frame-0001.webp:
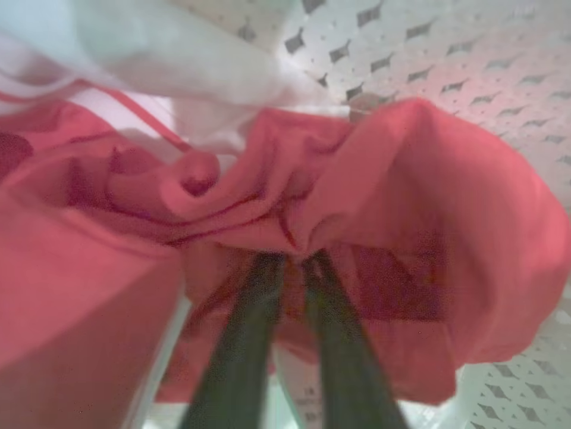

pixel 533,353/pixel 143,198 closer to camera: pixel 143,198
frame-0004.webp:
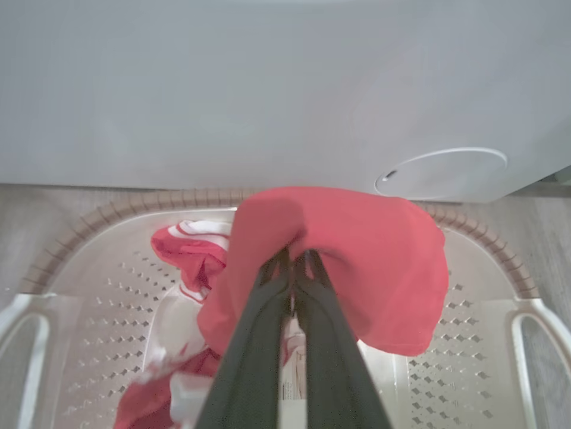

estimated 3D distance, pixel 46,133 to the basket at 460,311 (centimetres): 34
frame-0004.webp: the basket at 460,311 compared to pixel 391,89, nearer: pixel 391,89
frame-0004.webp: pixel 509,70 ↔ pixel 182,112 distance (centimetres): 19
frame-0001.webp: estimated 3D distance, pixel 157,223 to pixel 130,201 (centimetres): 1
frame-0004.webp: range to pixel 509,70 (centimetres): 15
